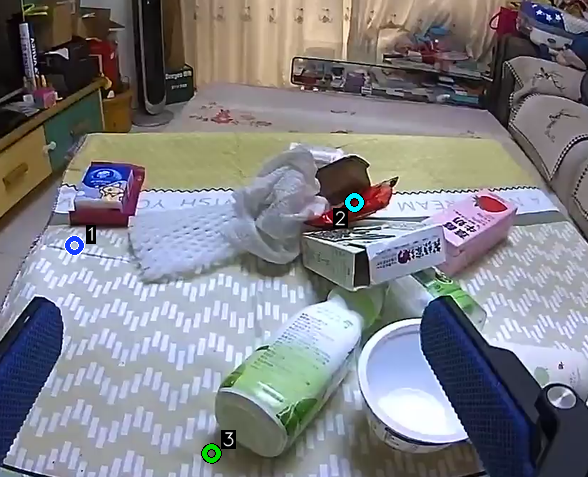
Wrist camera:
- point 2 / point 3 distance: 26cm.
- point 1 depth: 39cm.
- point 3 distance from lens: 25cm.
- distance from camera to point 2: 41cm.
